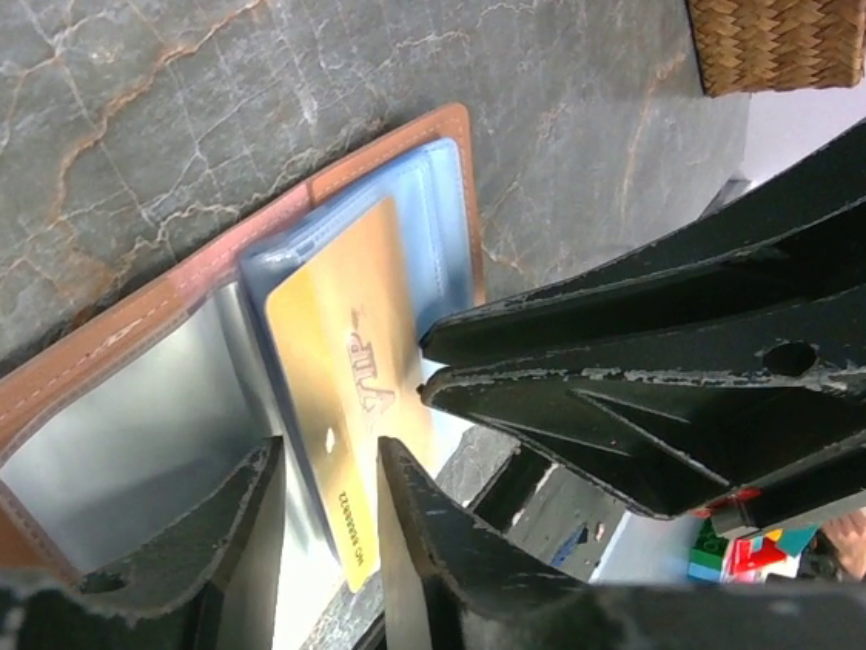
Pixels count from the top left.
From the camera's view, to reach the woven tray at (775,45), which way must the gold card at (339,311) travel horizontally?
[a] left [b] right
b
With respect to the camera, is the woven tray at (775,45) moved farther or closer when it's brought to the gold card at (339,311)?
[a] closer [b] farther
a
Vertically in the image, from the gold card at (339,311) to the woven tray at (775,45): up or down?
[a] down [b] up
b
